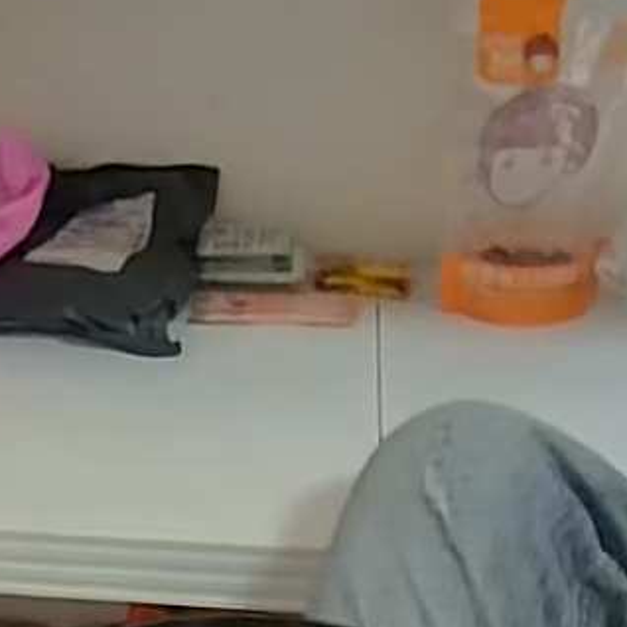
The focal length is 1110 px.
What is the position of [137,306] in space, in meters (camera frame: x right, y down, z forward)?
(-0.129, -0.004, 0.818)

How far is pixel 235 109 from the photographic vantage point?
50.19 inches

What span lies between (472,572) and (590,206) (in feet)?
1.573

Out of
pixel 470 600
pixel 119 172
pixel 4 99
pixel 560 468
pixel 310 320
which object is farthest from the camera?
pixel 4 99

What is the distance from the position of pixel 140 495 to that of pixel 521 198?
377 millimetres

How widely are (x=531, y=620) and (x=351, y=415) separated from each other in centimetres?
30.8

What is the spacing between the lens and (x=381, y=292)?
0.926 metres

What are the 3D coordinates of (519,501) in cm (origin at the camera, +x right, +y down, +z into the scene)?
(9.5, 8.7, 50.8)

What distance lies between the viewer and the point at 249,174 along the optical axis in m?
1.303

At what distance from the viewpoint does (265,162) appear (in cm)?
129.7

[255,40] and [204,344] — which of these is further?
[255,40]

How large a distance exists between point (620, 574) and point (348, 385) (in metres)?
0.315

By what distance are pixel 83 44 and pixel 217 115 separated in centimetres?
16.1

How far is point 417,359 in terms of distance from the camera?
83.2 cm

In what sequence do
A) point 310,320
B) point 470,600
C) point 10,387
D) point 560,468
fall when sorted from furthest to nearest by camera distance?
point 310,320
point 10,387
point 560,468
point 470,600

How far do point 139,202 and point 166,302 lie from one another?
172 millimetres

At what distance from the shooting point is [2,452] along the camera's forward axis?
77.5cm

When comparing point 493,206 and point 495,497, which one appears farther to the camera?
point 493,206

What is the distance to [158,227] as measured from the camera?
3.030ft

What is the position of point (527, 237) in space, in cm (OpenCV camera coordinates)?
(16.8, -5.8, 90.1)

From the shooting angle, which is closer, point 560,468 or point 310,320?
point 560,468

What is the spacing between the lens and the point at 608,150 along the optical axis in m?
0.881

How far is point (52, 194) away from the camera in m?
0.947
